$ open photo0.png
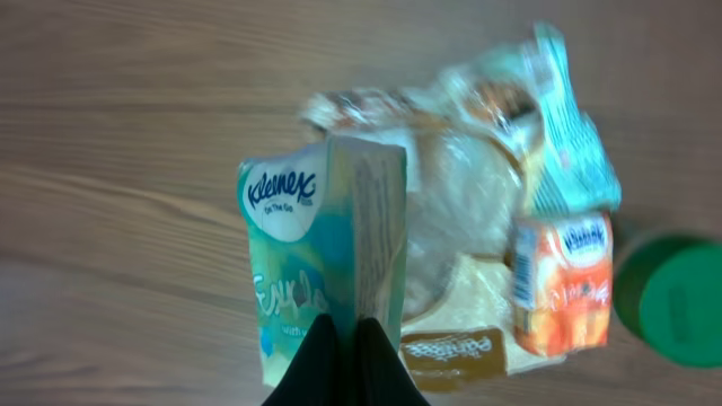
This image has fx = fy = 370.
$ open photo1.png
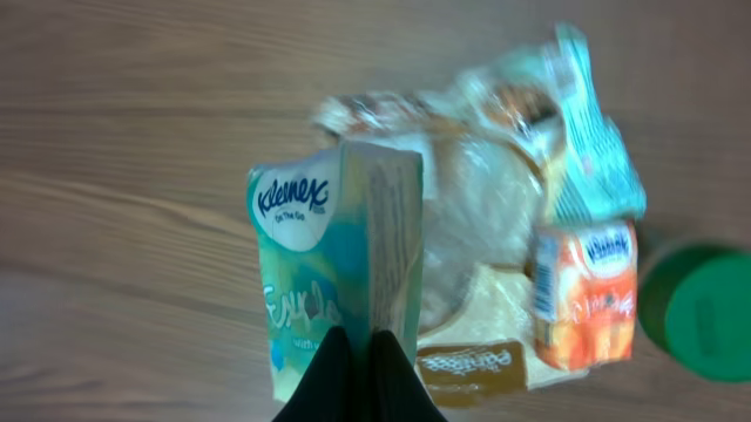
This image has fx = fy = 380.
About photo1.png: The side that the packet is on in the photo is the right.
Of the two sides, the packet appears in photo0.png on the right.
